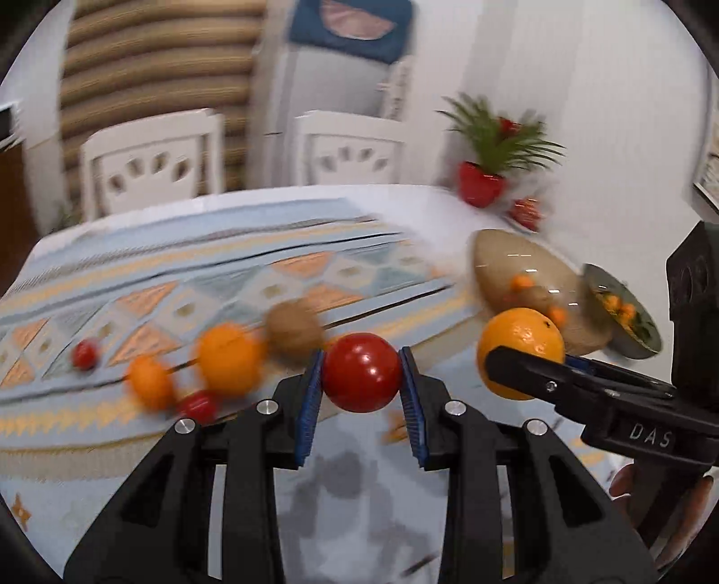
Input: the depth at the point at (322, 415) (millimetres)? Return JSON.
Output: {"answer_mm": 206}
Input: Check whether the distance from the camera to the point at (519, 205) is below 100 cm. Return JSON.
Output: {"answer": true}
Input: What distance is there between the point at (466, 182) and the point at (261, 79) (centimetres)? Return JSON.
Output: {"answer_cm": 106.2}
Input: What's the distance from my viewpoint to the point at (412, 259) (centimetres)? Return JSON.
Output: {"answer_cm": 40.3}
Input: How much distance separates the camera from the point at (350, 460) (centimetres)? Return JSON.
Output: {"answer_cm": 18.0}
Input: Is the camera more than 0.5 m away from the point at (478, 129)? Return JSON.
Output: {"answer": true}
